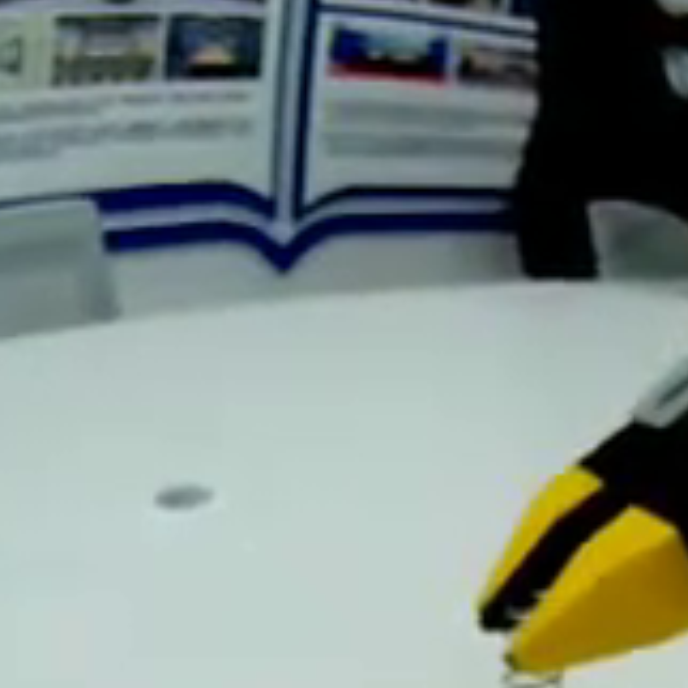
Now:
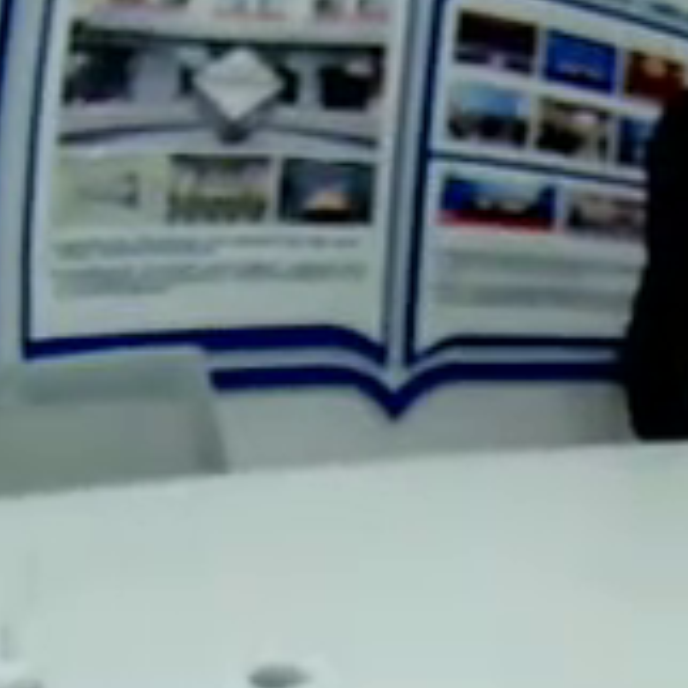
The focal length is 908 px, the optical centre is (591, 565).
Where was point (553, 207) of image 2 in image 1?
[444, 57]
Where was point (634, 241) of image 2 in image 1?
[525, 90]
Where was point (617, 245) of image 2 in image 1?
[508, 95]
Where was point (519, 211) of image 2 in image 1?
[410, 62]
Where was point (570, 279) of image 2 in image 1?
[460, 129]
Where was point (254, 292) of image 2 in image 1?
[141, 151]
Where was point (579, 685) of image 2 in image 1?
[490, 492]
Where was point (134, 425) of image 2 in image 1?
[24, 279]
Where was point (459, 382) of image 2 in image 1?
[348, 234]
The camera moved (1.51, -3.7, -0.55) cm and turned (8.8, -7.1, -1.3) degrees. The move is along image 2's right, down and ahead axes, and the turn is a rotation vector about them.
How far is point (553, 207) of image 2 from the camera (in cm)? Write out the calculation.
In image 1: (444, 57)
Lens distortion: too large to triangulate
Depth ≈ 246.8 cm
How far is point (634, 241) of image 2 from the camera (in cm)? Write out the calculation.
In image 1: (525, 90)
Lens distortion: too large to triangulate
Depth ≈ 266.7 cm
